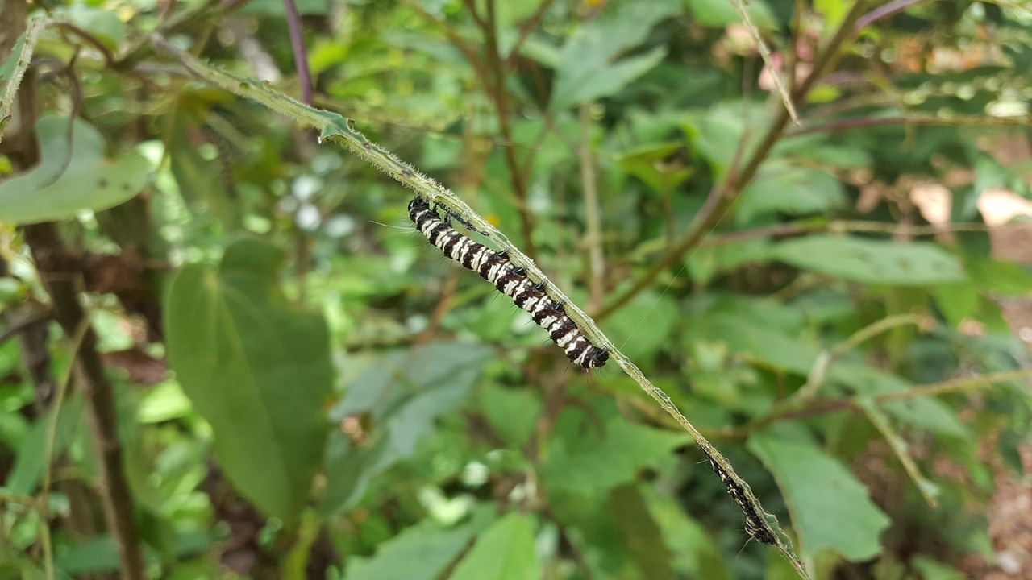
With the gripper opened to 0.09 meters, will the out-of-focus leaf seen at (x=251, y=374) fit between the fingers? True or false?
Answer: True.
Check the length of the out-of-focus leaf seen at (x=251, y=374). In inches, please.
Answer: 3.1 inches.
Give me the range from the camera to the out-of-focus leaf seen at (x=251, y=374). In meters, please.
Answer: 0.214 meters.
